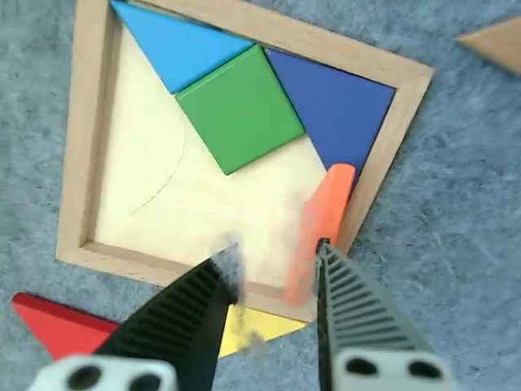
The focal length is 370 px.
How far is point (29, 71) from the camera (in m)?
0.136
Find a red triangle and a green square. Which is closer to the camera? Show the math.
Red triangle: at (66, 330), depth: about 17.8 cm
Green square: at (238, 107), depth: about 12.7 cm
Comparison: 12.7 < 17.8
Answer: green square
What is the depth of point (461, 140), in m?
0.140
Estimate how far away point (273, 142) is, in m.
0.133
